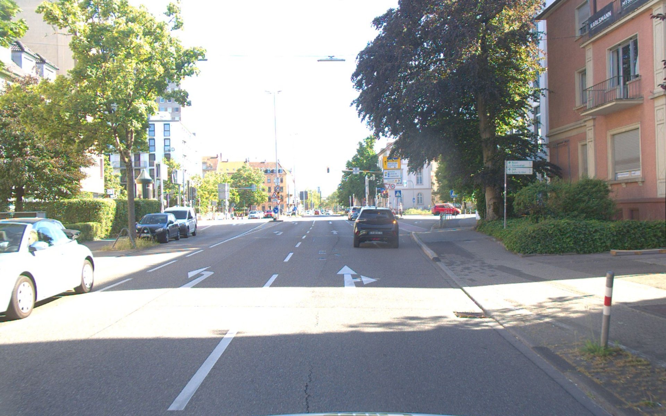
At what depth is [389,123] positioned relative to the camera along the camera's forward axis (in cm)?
2848

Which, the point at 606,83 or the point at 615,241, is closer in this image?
the point at 615,241

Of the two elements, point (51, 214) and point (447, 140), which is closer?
point (447, 140)

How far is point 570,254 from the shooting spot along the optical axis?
1618 cm

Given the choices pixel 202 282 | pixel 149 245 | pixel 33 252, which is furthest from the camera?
pixel 149 245

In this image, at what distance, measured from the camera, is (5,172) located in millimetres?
31272

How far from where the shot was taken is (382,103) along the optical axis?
28.0 m

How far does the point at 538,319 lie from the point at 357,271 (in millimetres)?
6299

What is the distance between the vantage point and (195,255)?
18970 mm

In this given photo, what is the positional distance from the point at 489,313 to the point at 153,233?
22434 millimetres

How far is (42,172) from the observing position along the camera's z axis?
31.4m

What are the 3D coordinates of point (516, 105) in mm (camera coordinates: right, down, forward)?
(8990, -4768, 28241)

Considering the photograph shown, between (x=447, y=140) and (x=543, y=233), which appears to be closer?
(x=543, y=233)

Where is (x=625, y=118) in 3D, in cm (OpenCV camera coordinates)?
(1162, -332, 2266)

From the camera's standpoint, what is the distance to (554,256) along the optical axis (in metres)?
15.9

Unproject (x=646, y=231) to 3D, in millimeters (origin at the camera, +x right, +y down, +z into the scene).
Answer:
(9295, 768, 16907)

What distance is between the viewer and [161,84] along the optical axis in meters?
23.9

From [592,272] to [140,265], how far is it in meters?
12.2

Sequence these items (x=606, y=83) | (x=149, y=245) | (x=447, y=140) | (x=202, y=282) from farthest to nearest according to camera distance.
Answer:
1. (x=447, y=140)
2. (x=149, y=245)
3. (x=606, y=83)
4. (x=202, y=282)

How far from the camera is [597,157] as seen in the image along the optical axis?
24895mm

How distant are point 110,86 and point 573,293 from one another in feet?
61.6

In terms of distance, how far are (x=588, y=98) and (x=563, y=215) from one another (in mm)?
8857

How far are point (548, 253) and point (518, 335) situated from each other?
33.6 ft
